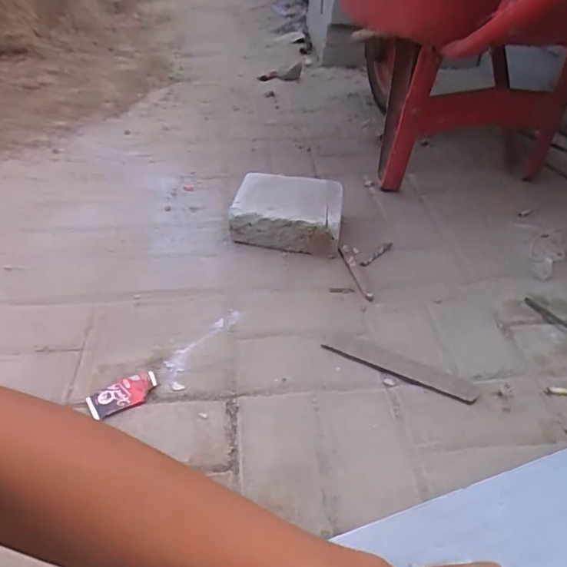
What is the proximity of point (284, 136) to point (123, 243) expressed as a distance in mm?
507

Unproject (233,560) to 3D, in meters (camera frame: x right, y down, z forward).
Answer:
(-0.024, 0.133, 0.240)

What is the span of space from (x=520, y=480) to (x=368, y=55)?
0.929 metres

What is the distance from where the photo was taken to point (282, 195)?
868 millimetres

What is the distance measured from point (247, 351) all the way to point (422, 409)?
25.0 centimetres

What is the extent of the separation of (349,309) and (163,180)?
547 mm

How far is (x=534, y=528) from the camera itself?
0.453m

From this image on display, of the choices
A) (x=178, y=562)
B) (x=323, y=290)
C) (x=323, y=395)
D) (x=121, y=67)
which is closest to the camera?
(x=178, y=562)

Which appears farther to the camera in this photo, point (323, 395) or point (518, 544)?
point (323, 395)

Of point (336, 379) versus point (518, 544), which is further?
point (336, 379)

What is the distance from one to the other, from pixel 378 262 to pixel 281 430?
1.215 feet

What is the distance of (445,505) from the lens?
1.543ft

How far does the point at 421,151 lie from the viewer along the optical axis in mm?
1099

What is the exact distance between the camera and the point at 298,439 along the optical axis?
60.8 cm

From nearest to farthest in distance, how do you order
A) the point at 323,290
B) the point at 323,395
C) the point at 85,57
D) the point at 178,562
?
the point at 178,562 → the point at 323,395 → the point at 323,290 → the point at 85,57

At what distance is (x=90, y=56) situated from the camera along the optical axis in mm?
1542

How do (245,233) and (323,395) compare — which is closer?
(323,395)

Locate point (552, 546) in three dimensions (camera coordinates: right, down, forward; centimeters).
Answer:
(23.7, 23.2, 44.2)

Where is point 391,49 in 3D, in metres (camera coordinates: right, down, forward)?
(0.227, -0.491, 1.052)

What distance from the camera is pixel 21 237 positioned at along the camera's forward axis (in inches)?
35.75

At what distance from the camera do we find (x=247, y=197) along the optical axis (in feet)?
2.854

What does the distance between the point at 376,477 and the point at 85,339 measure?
1.463 feet

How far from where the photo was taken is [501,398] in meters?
0.655
